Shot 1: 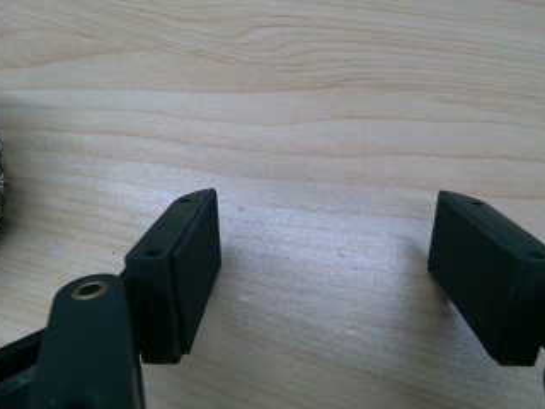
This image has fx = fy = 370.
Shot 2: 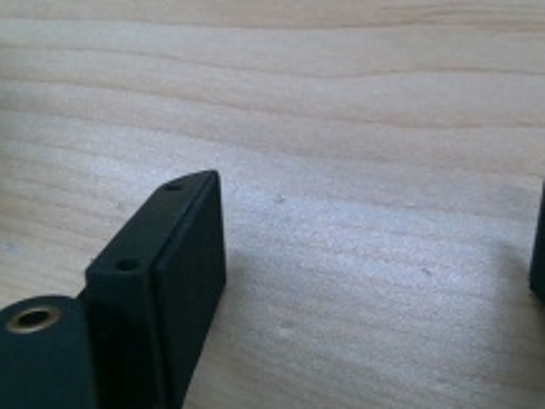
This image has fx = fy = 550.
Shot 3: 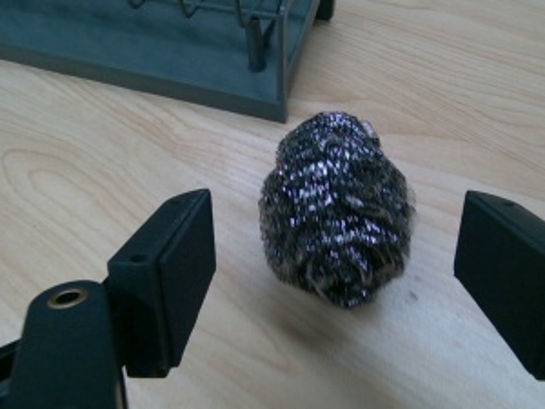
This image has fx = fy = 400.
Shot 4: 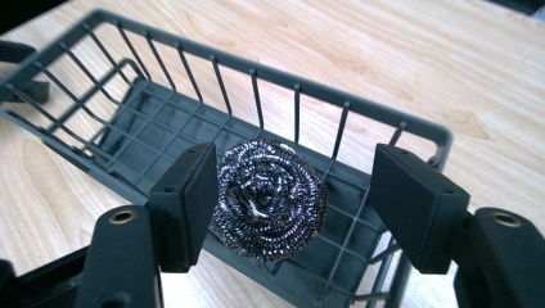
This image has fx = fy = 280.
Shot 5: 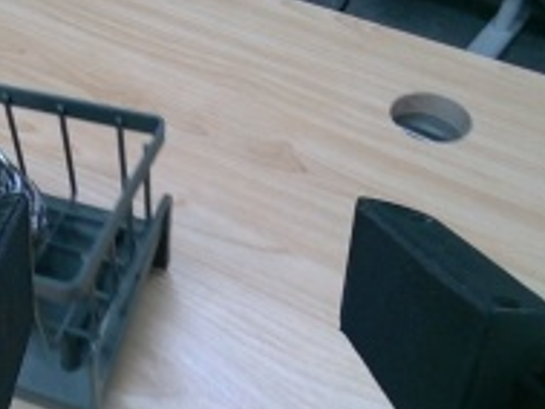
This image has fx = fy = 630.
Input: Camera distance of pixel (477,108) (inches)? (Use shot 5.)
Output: 17.3 inches
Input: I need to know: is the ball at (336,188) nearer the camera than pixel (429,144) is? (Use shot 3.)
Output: yes
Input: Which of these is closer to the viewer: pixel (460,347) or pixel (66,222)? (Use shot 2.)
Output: pixel (460,347)
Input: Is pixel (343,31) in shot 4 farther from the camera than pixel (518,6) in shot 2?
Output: yes
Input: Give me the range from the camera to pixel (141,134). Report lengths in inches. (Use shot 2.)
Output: 5.0 inches
